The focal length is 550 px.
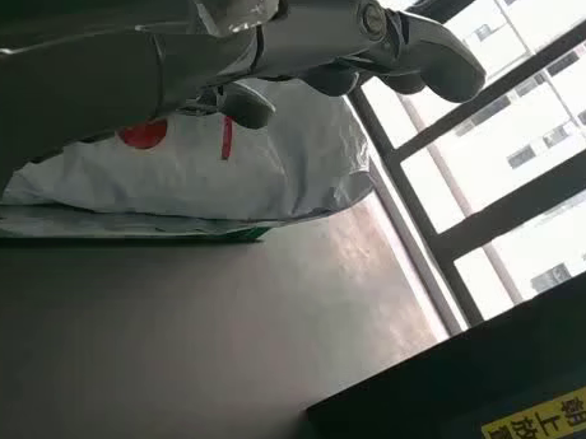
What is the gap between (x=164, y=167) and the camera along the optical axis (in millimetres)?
198

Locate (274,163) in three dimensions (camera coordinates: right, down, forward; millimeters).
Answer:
(-7, -22, 218)

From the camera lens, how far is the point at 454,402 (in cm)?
32.1

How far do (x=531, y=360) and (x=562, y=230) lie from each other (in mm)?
2694

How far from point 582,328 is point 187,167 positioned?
0.220 m

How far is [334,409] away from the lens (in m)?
0.366

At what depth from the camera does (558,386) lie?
28.6cm

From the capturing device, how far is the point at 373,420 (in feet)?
1.149

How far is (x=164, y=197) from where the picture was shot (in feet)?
0.670

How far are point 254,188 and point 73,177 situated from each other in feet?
0.212

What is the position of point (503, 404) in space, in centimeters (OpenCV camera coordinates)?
(12.0, 10.5, 30.3)

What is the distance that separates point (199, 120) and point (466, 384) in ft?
0.730

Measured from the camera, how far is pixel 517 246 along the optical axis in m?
2.785

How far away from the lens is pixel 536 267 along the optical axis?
2738mm

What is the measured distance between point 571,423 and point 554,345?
0.042 meters

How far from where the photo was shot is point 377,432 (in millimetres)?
348

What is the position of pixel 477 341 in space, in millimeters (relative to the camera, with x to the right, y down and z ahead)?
(108, 72, 314)
